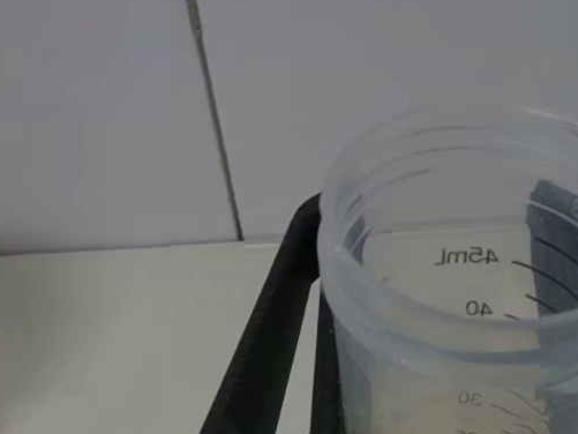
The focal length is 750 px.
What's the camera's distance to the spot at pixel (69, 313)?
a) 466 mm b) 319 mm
a)
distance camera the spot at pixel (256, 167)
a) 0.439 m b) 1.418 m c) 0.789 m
a)
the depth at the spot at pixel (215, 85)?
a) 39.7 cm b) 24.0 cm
a)
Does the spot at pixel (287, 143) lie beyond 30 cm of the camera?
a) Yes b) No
a)
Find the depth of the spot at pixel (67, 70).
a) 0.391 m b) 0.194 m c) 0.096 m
a)
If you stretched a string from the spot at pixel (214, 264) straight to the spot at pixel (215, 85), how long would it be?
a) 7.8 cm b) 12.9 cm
b)
